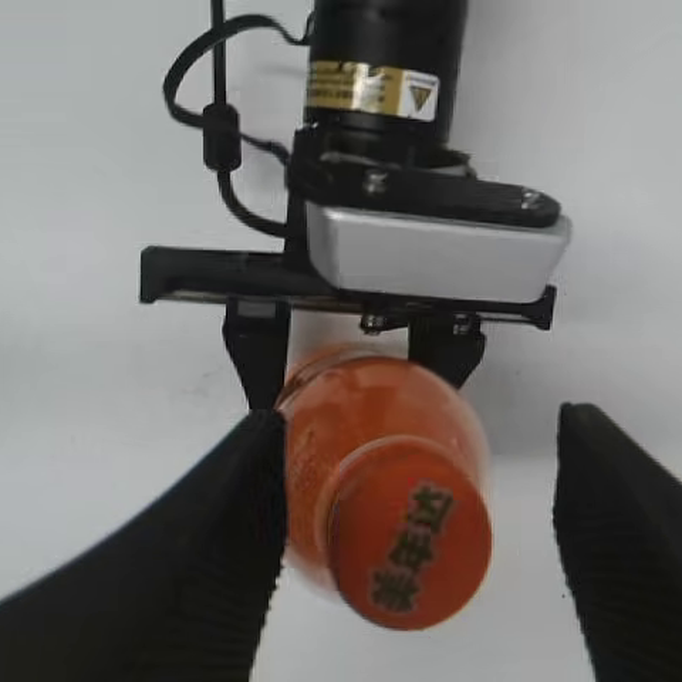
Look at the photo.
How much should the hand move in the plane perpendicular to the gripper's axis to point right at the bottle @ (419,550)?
Just 0.1 in left and 1.4 in down.
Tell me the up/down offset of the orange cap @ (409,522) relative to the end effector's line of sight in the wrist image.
Just 1.2 in down.
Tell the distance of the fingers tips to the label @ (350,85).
8.4 in away.
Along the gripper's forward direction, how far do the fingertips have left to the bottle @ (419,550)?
0.7 in ahead.
